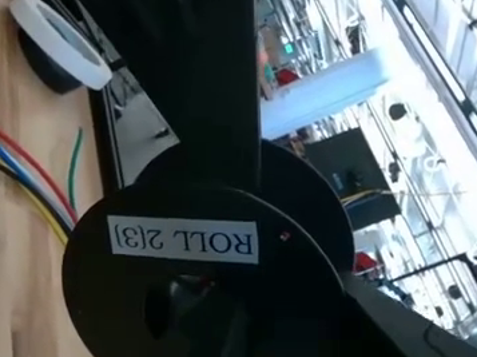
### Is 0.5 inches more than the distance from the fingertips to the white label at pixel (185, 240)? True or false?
false

